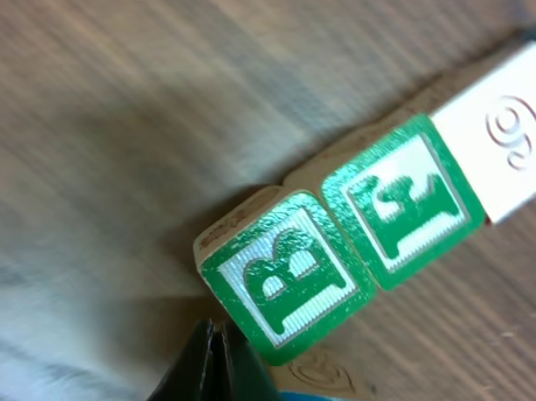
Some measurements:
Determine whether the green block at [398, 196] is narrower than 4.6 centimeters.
yes
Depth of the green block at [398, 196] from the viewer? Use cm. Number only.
8.3
